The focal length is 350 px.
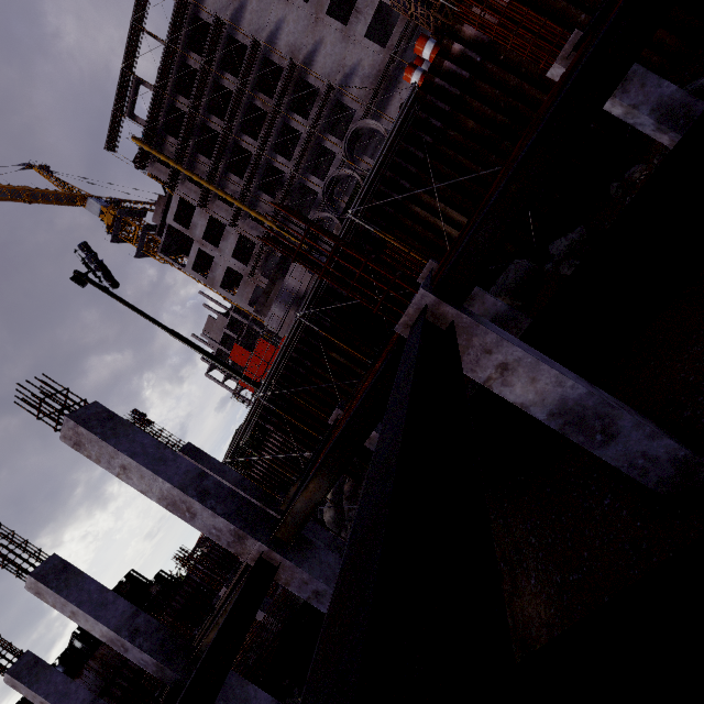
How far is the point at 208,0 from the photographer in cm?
3288

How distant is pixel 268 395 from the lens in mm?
16188

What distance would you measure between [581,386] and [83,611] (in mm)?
11020

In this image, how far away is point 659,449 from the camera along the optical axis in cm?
404

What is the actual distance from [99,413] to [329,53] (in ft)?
125

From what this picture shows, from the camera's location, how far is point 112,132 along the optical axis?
37.8 m

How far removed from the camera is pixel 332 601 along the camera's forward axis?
104 centimetres

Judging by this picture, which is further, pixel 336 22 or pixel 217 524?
pixel 336 22

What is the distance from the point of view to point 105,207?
55000 mm

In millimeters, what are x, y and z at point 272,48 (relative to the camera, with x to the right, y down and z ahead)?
(-7455, -28330, 32906)

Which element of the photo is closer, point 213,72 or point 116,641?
point 116,641

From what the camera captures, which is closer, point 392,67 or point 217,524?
point 217,524

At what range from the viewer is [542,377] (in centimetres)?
408

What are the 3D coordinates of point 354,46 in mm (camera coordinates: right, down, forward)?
(245, -27235, 31406)

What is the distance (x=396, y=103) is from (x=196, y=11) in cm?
2121

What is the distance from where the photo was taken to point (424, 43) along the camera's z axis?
37.8 feet

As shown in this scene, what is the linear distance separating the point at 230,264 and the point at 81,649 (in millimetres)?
37775

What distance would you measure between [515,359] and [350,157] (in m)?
12.0

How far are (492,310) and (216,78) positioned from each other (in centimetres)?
4053

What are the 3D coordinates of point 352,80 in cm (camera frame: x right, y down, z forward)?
(5, -2484, 3225)

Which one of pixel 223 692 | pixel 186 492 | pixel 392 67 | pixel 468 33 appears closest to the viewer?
pixel 186 492

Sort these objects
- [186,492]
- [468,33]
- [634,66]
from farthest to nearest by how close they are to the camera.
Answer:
[468,33] → [634,66] → [186,492]

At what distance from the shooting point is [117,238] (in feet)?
181
